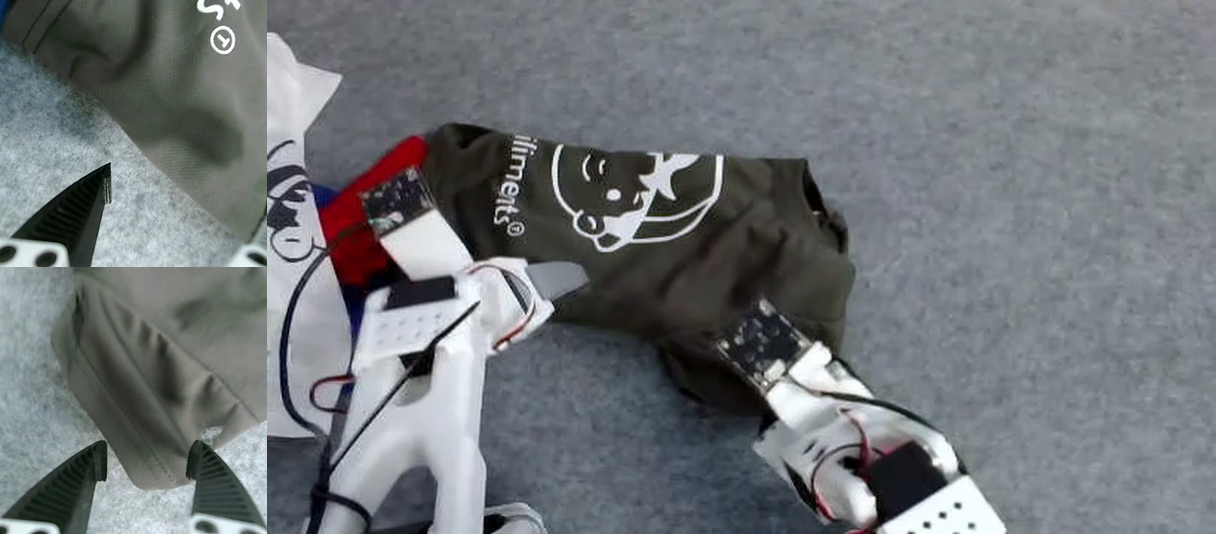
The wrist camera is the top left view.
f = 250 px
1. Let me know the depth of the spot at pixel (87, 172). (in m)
0.133 m
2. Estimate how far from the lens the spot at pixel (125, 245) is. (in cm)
14.2 cm
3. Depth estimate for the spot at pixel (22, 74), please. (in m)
0.122 m
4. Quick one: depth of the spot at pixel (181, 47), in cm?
11.8 cm
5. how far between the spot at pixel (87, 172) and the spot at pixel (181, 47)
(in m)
0.078 m
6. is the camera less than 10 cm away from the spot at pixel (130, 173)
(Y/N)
N
